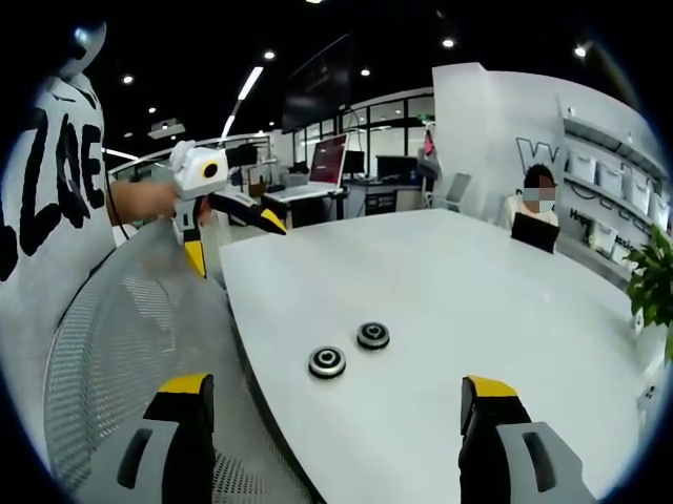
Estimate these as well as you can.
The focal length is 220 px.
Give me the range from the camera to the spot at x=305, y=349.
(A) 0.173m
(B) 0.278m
(B)
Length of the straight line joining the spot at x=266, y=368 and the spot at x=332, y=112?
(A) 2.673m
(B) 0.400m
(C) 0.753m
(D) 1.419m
(C)
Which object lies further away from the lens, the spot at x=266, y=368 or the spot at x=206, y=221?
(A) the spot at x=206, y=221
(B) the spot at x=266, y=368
(A)
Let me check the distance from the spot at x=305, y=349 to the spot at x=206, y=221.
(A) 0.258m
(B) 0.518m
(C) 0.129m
(A)
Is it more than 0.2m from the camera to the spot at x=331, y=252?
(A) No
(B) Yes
(B)
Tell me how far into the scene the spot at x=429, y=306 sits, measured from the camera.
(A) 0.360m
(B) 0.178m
(A)
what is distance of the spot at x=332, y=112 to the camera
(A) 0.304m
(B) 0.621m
(B)
